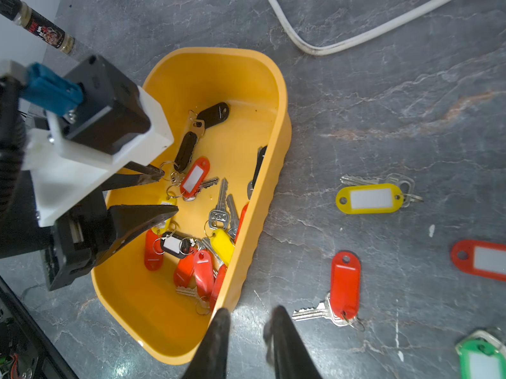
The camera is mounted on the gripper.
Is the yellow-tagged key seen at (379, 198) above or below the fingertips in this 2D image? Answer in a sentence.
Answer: The yellow-tagged key seen at (379, 198) appears above the fingertips in the 2D image.
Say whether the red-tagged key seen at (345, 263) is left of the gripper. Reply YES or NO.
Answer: NO
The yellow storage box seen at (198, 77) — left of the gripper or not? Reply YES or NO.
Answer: YES
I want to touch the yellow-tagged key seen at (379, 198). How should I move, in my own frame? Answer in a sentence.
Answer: The displacement from the fingertips to the yellow-tagged key seen at (379, 198) in the end-effector frame is 0.102 metres right, 0.005 metres up and 0.090 metres forward.
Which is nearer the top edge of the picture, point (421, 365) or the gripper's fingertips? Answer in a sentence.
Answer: The gripper's fingertips are nearer the top of the picture than point (421, 365).
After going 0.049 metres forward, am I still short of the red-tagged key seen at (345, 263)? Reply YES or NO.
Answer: YES
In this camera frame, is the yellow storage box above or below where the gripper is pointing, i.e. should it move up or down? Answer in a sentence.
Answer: Seen from the hand camera, aiming at the yellow storage box calls for a shift up.
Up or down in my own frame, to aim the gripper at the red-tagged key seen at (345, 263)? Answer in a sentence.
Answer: In the gripper's frame, the vertical direction toward the red-tagged key seen at (345, 263) is down.
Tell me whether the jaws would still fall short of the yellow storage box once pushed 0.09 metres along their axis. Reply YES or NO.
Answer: YES
